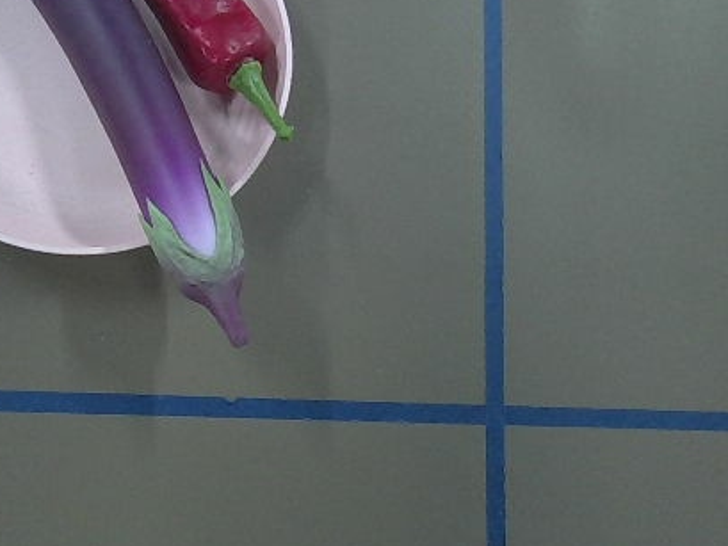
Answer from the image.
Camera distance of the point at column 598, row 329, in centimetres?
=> It's 44.7 cm away.
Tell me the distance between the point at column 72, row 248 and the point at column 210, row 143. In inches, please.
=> That's roughly 3.6 in.
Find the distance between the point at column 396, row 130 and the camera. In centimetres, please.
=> Roughly 43.9 cm from the viewpoint.
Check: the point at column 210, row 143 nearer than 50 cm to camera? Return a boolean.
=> True
